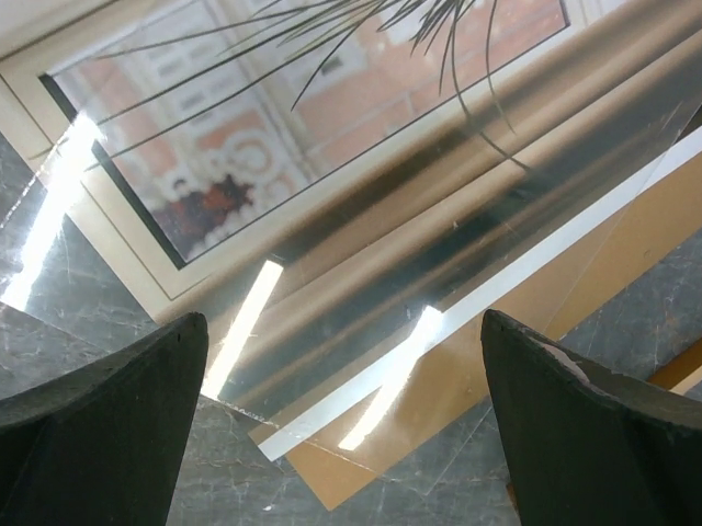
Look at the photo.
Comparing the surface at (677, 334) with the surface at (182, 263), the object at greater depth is the surface at (677, 334).
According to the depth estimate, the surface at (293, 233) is 25.2 centimeters from the camera.
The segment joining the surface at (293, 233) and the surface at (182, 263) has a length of 5.8 centimeters.
